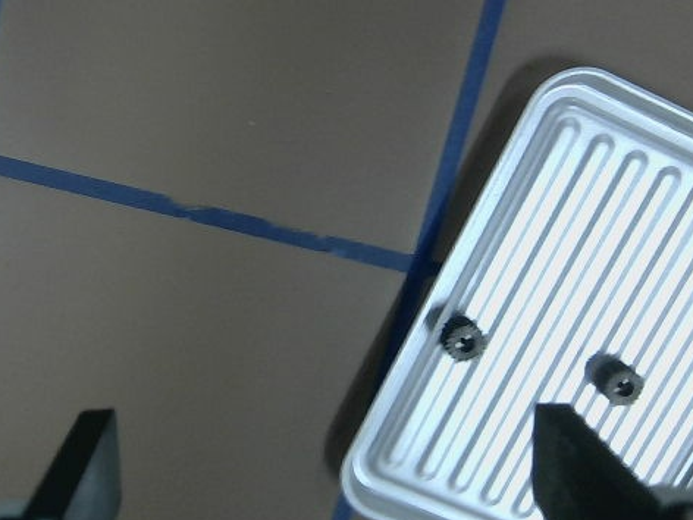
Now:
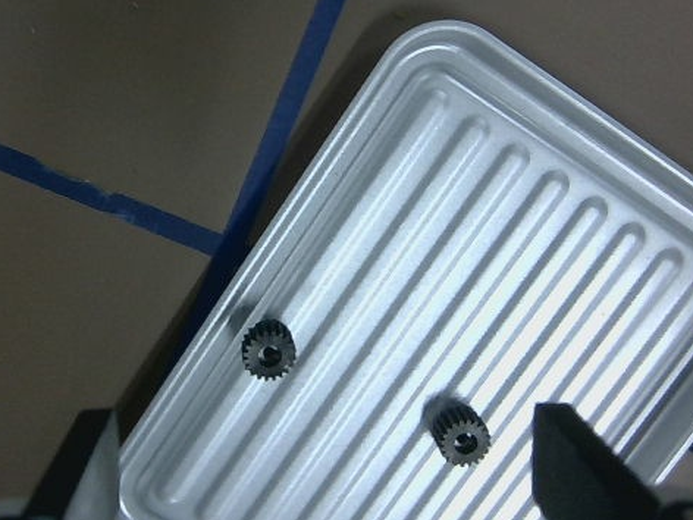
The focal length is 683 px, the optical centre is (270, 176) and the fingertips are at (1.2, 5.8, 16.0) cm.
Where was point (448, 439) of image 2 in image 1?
[609, 387]
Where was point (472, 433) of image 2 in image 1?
[628, 380]
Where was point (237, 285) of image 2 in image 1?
[433, 293]
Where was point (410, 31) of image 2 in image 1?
[546, 81]
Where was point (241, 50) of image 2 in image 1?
[411, 112]
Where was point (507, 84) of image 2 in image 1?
[624, 107]
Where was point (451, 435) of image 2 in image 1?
[611, 384]
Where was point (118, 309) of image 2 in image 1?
[338, 324]
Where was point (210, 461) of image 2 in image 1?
[424, 430]
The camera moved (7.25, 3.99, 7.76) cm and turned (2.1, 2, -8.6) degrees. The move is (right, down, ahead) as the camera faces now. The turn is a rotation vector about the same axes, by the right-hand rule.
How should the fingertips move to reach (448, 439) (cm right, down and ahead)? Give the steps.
Same point in image 1: (609, 387)
Lens distortion: small
Corrected for the turn = (609, 387) rotated by (-2.1, -2, 8.6) degrees = (547, 458)
Disparity in x = 547 - 448 = 99 px
Pixels from centre = 547 - 270 = 277 px
Depth = (focal length * move right - pixels from centre * move ahead) / disparity = (683 * 7.25 - 277 * 7.76) / 99 = (4951.75 - 2149.52) / 99 = 2802.23 / 99 = 28.3 cm
Right of the camera = (x - centre x) * depth / focal length = (448 - 270) * 28.3 / 683 = 7.4 cm
Down from the camera = (y - centre y) * depth / focal length = (439 - 176) * 28.3 / 683 = 10.9 cm
Offset = (right, down, depth) - fingertips = (7.4, 10.9, 28.3) - (1.2, 5.8, 16.0) = (6.2, 5.1, 12.3) cm
Would closing now pinch that exact spot? no
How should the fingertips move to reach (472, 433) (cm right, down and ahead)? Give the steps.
Same point in image 1: (628, 380)
Lens distortion: small
Corrected for the turn = (628, 380) rotated by (-2.1, -2, 8.6) degrees = (567, 453)
Disparity in x = 567 - 472 = 95 px
Pixels from centre = 567 - 270 = 297 px
Depth = (focal length * move right - pixels from centre * move ahead) / disparity = (683 * 7.25 - 297 * 7.76) / 95 = (4951.75 - 2304.72) / 95 = 2647.03 / 95 = 27.9 cm
Right of the camera = (x - centre x) * depth / focal length = (472 - 270) * 27.9 / 683 = 8.3 cm
Down from the camera = (y - centre y) * depth / focal length = (433 - 176) * 27.9 / 683 = 10.5 cm
Offset = (right, down, depth) - fingertips = (8.3, 10.5, 27.9) - (1.2, 5.8, 16.0) = (7.1, 4.7, 11.9) cm
Would closing now pinch that exact spot? no
